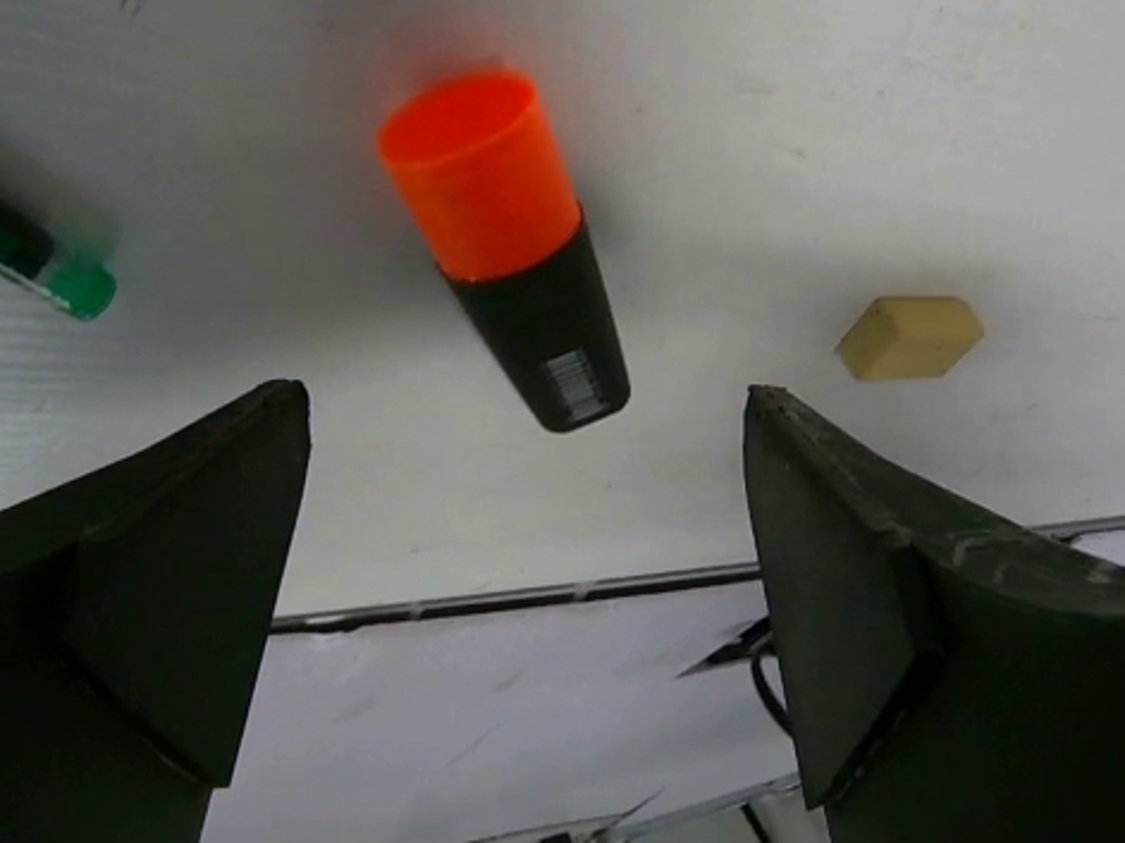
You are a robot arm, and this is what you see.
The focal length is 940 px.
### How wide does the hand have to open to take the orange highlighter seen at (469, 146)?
1.0 in, roughly.

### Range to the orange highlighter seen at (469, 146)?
The orange highlighter seen at (469, 146) sits about 5.5 in away.

